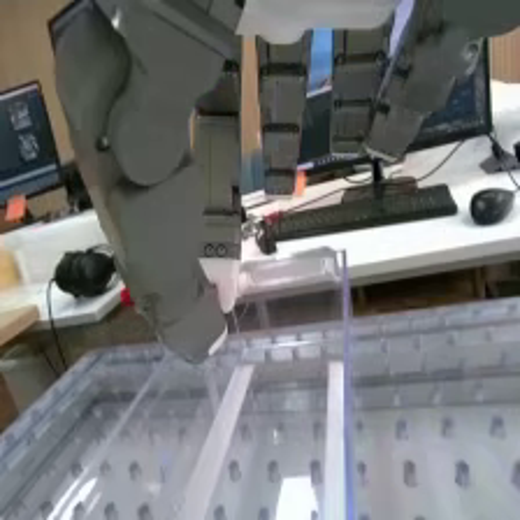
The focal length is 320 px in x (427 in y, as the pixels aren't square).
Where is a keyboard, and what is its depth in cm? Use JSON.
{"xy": [435, 200], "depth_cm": 67.6}
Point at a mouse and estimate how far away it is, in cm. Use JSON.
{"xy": [488, 207], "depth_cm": 54.9}
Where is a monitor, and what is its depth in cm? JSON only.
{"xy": [29, 161], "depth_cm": 118.6}
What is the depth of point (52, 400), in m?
0.298
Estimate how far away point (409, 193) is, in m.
0.771
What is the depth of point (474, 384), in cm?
20.1
